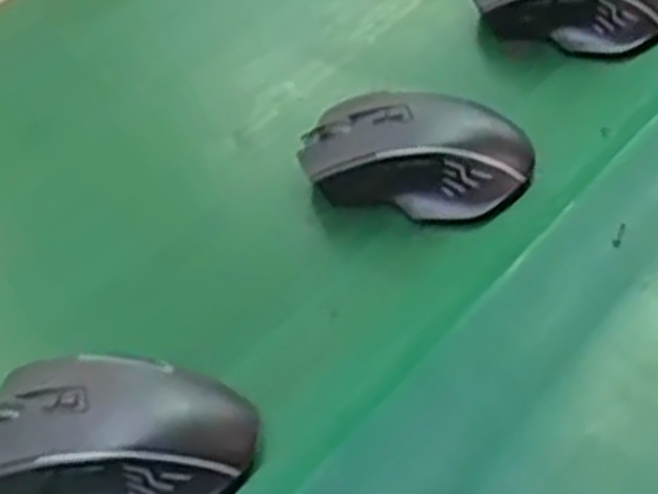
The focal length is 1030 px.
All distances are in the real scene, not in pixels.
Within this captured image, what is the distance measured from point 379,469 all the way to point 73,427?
0.399ft

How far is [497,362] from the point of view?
446 mm

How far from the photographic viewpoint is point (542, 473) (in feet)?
1.34

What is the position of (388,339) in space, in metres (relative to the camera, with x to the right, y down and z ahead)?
(0.028, 0.042, 0.468)

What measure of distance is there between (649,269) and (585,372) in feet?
0.21

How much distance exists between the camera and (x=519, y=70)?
1.955 feet

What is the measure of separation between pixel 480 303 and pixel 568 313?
42 millimetres

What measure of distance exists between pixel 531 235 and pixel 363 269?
8.4cm

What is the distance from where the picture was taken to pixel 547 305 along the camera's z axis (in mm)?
463

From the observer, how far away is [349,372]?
1.520ft

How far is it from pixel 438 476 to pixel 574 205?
16.8 centimetres

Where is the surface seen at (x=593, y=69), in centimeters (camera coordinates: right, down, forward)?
(15.5, -10.4, 58.8)

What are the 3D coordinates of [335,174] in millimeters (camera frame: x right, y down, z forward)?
(5, -36, 529)

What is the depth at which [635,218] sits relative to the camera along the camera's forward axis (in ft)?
1.61

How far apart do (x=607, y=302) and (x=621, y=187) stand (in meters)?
0.08

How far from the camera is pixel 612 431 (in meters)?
0.42

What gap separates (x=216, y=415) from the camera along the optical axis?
440mm

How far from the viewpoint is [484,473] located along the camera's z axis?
41.3cm
